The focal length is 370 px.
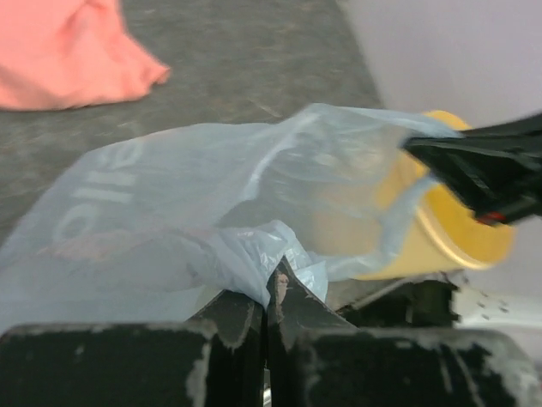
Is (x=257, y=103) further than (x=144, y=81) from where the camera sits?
Yes

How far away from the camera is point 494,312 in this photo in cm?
53.8

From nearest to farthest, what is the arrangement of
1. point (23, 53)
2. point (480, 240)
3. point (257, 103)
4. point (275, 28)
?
point (23, 53), point (480, 240), point (257, 103), point (275, 28)

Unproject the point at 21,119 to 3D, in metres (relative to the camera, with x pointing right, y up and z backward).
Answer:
(-0.315, 0.105, -0.463)

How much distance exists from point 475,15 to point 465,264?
56.9cm

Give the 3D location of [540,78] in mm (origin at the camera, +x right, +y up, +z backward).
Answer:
(510, 236, -694)

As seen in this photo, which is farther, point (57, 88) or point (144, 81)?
point (144, 81)

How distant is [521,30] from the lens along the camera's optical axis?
0.70 metres

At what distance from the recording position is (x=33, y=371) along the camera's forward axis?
0.03m

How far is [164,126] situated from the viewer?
1.864 ft

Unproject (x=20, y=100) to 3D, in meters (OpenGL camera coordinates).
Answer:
(-0.305, 0.126, -0.447)

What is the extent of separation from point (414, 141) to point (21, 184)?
0.44 metres

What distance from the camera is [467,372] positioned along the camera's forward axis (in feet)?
0.10

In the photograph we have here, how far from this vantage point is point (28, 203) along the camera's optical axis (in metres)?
0.44

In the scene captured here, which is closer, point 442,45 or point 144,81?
point 144,81

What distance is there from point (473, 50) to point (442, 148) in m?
0.62

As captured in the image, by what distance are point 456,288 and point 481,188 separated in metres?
0.34

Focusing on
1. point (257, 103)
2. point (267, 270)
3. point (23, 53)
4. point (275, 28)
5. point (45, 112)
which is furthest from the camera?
point (275, 28)

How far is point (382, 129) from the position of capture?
0.32 meters

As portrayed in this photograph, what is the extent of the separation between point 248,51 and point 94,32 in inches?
11.58

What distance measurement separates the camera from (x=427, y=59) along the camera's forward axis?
0.85 metres

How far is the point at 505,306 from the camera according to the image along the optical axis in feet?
1.76

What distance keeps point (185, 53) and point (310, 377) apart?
67.6 cm
